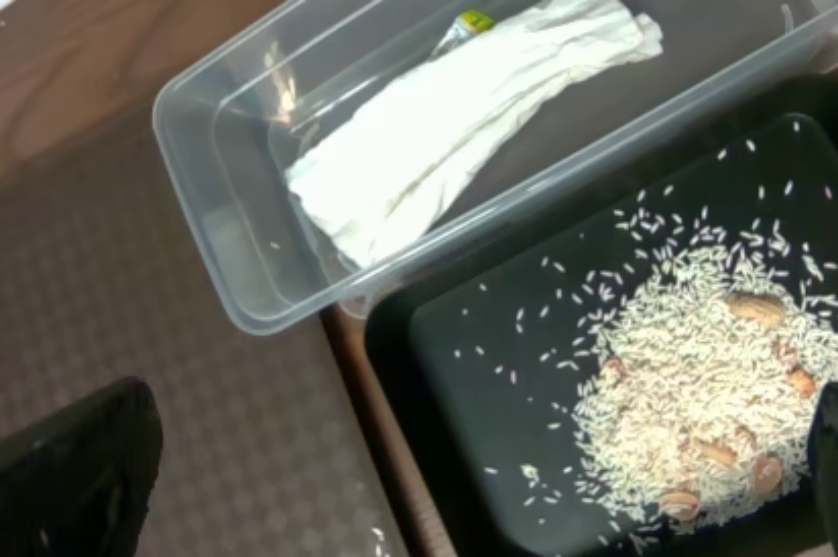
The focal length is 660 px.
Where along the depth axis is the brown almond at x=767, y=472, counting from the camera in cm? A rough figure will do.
approx. 32 cm

